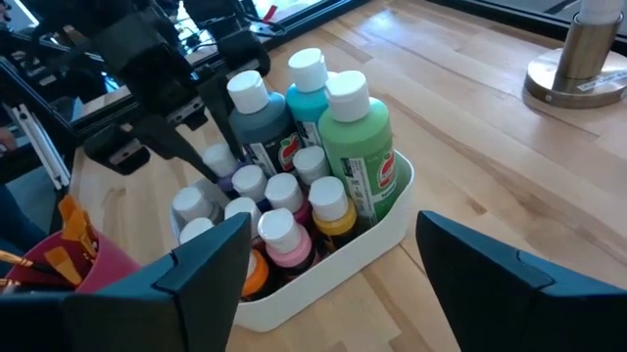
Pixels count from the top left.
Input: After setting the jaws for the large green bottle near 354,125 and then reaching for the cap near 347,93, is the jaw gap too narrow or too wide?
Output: too wide
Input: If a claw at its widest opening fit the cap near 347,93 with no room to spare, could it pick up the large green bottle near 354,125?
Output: no
